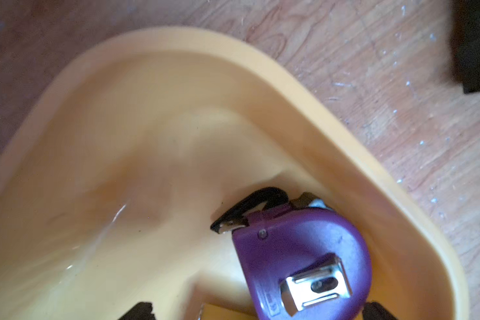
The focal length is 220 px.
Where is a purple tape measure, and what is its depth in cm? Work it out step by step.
Location: (302, 252)
Edge pixels: (248, 286), (357, 230)
Apparent size = √((357 − 248)² + (286 − 230)²) = 123 px
Real size ≈ 6.0 cm
Depth = focal length × real size / apparent size = 220 × 6.0 / 123 = 10.7 cm
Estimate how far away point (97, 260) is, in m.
0.135
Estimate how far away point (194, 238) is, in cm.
13.6
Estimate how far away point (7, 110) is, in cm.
11.9
